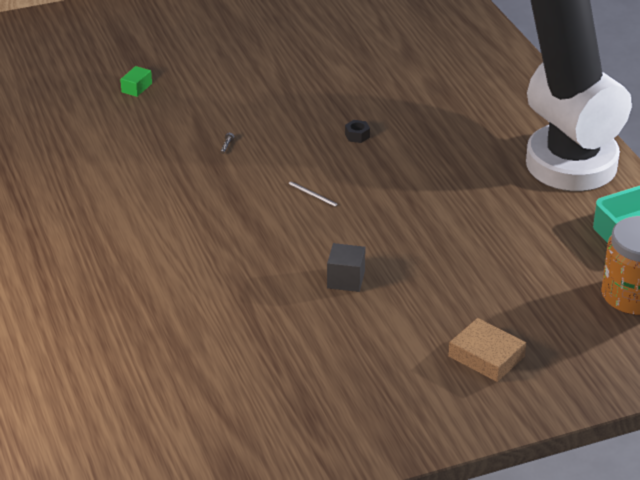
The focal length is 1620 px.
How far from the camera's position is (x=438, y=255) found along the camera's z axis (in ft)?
6.923

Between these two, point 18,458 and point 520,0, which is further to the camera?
point 520,0

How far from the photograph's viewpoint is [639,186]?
2161 millimetres

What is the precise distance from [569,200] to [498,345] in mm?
349

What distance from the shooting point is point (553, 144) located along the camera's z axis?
222.2cm

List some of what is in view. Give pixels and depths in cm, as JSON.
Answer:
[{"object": "block", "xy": [346, 267], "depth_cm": 203.0}]

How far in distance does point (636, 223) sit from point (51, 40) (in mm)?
1020

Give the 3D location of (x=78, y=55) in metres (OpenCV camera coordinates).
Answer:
(-0.374, -0.286, 2.505)

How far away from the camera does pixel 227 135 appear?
2.310 m

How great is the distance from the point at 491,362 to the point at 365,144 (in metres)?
0.509

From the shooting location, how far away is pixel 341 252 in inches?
80.61

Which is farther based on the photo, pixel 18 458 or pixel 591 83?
pixel 591 83

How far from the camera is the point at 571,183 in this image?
221.0 centimetres

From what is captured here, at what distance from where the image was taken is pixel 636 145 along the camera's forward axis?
156.39 inches

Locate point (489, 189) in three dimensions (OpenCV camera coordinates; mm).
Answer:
(233, -70, 2225)

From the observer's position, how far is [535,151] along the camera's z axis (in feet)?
7.337

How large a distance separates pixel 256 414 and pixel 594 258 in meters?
0.520

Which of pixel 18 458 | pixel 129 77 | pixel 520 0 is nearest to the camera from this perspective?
pixel 18 458
